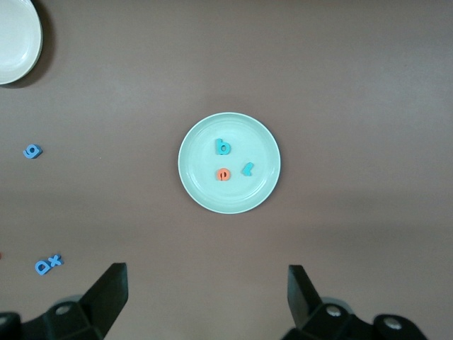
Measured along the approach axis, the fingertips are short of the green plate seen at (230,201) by thirty-nine centimetres.
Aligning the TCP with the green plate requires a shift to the right.
